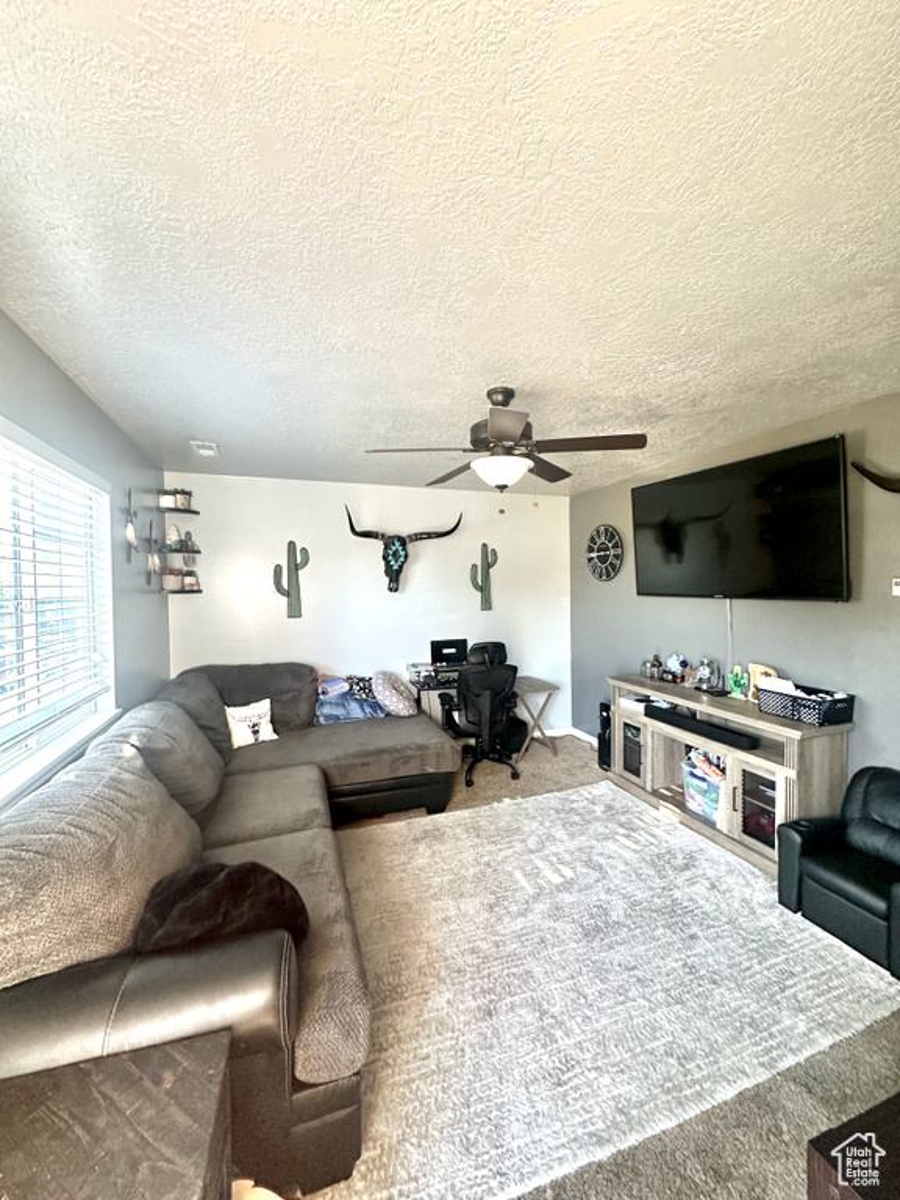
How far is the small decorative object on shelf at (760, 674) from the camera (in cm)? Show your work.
Edge pixels: (754, 662), (754, 700)
Real span ≈ 24.1 cm
Apparent span = 700 - 662 = 38 px
Focal length ≈ 440 px
Distance from the camera = focal length * real span / apparent span = 440 * 24.1 / 38 = 279.1 cm
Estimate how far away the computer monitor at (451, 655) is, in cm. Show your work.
Edge pixels: (430, 653), (467, 653)
Real span ≈ 37.5 cm
Apparent span = 467 - 430 = 37 px
Distance from the camera = focal length * real span / apparent span = 440 * 37.5 / 37 = 445.9 cm
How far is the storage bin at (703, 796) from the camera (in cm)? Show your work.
Edge pixels: (684, 761), (715, 823)
Real span ≈ 45.5 cm
Apparent span = sqrt((715 - 684)^2 + (823 - 761)^2) = 69 px
Distance from the camera = focal length * real span / apparent span = 440 * 45.5 / 69 = 290.1 cm
